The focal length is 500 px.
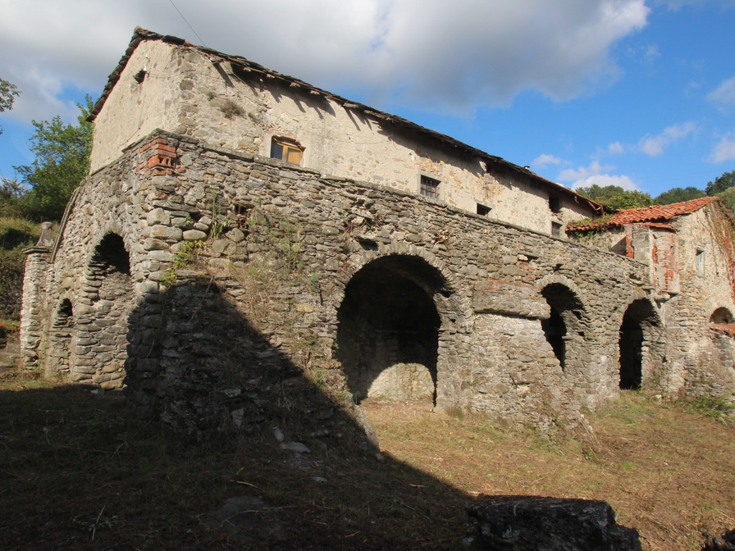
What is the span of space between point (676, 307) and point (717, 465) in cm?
760

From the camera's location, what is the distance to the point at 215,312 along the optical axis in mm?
6978

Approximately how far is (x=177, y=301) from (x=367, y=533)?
153 inches

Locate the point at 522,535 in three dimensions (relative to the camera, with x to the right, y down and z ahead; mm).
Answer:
(1242, 2070, 4004)

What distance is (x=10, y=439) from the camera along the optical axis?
6398 mm

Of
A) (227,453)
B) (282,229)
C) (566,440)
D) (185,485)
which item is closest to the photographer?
(185,485)

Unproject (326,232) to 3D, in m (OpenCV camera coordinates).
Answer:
(-0.67, -0.72, 8.31)

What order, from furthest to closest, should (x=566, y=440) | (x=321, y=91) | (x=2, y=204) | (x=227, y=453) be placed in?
(x=2, y=204) > (x=321, y=91) > (x=566, y=440) > (x=227, y=453)

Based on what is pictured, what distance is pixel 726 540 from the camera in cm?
389

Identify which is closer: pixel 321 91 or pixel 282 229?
pixel 282 229

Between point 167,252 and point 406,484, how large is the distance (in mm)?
4363

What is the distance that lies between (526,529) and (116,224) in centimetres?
744

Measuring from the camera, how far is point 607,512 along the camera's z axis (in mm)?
3887

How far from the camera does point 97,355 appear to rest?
1043 centimetres

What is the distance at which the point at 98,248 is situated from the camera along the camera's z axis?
9.46 m

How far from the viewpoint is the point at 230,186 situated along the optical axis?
298 inches

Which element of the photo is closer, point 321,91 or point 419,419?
point 419,419

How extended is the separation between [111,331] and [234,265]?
15.2 feet

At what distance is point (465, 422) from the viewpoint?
10.0 metres

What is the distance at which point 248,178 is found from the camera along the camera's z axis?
25.4 ft

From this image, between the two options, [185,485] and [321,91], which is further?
[321,91]

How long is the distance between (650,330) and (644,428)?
16.3 feet

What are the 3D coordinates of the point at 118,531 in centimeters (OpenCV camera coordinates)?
(-198, 205, 421)
